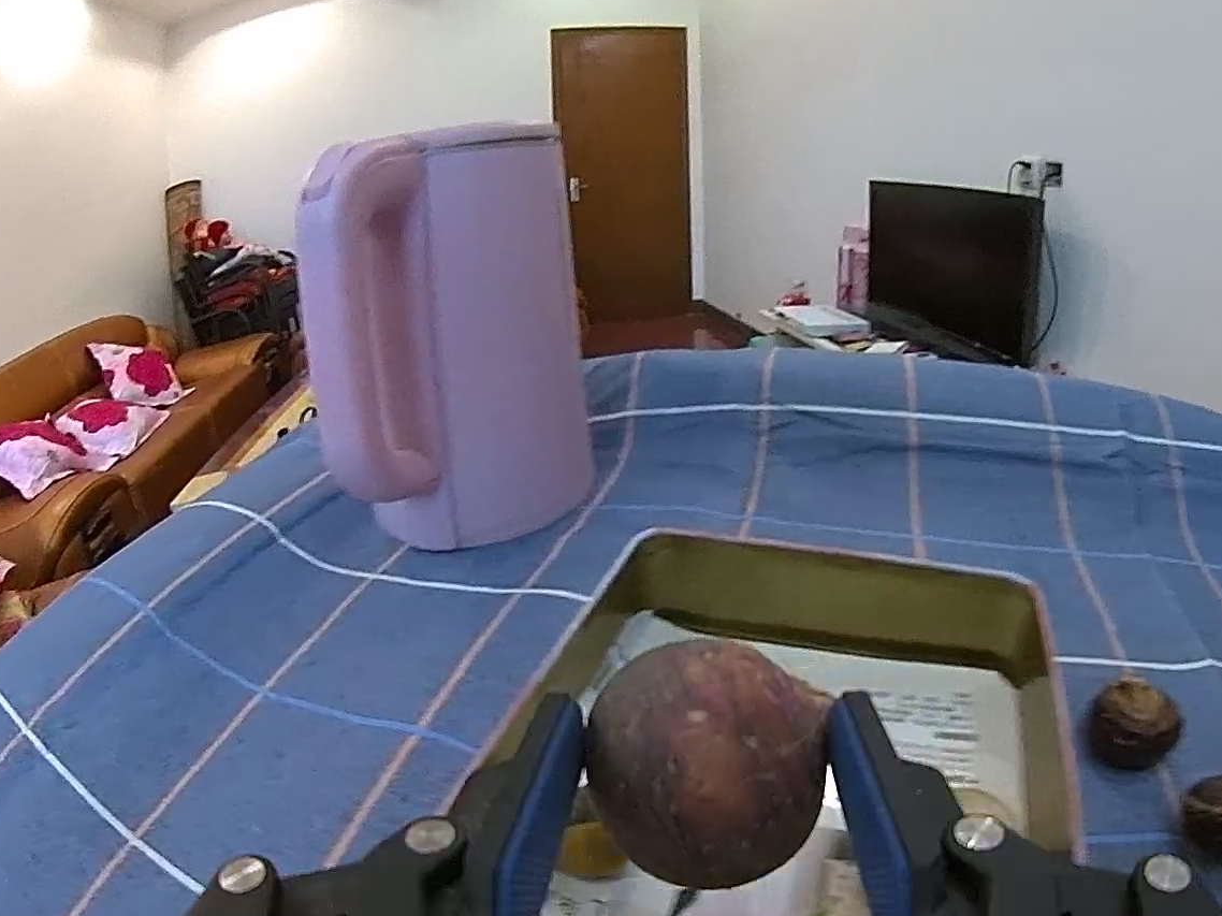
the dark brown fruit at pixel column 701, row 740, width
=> Approximately 42 millimeters.
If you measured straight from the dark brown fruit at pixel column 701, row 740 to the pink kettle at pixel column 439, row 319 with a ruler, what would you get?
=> Approximately 246 millimeters.
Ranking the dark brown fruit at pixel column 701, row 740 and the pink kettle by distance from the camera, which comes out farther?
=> The pink kettle.
